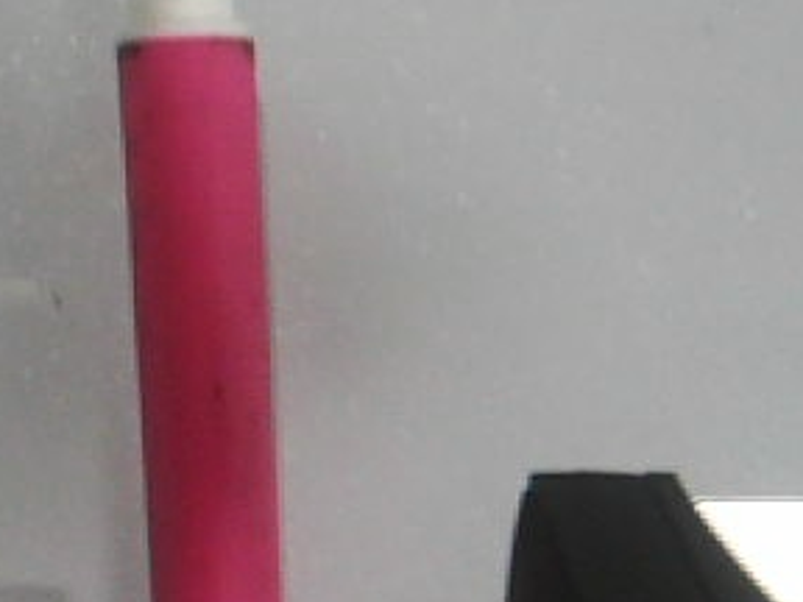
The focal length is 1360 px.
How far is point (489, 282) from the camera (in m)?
0.169
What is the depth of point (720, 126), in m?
0.168
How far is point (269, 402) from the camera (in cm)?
16.0
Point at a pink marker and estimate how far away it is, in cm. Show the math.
Location: (188, 51)
Opposite edges: (147, 481), (275, 474)
Span in the image = √((275 − 147)² + (481 − 474)²) = 128 px
Physical span ≈ 1.5 cm
Depth = focal length × physical span / span in the image = 1360 × 1.5 / 128 = 15.9 cm
